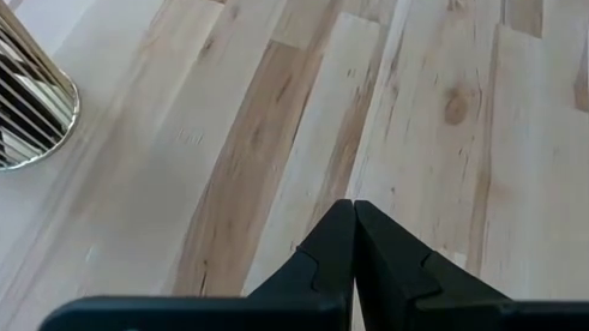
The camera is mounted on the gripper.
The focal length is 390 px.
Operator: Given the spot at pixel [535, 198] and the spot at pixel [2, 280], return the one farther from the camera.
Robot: the spot at pixel [535, 198]
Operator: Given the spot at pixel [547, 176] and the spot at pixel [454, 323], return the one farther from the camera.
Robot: the spot at pixel [547, 176]
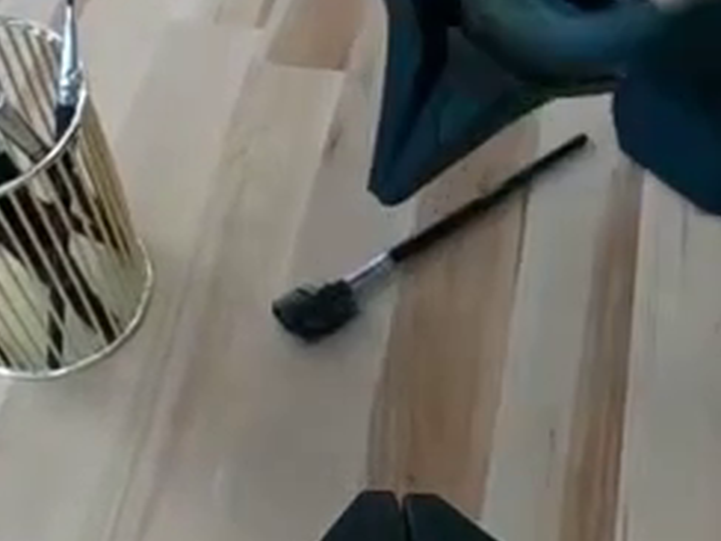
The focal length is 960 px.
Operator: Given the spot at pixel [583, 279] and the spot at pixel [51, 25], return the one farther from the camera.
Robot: the spot at pixel [51, 25]
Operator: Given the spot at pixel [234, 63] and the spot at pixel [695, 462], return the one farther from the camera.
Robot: the spot at pixel [234, 63]
